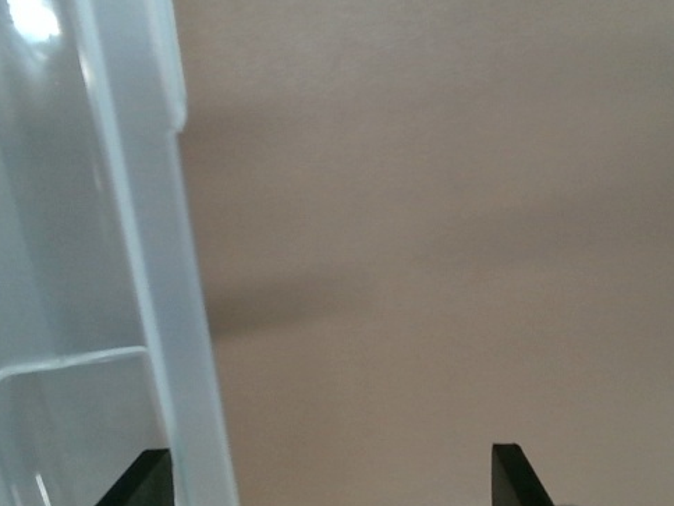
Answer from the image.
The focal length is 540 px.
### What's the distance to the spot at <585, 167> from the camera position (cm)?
32.5 cm, roughly.

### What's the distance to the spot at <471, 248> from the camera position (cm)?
33.0 cm, roughly.

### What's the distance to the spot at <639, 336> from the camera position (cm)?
37.2 cm, roughly.

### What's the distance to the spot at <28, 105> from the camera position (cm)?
26.2 cm, roughly.

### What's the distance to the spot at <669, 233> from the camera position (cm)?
35.0 cm, roughly.

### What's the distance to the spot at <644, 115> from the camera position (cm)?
32.0 cm, roughly.

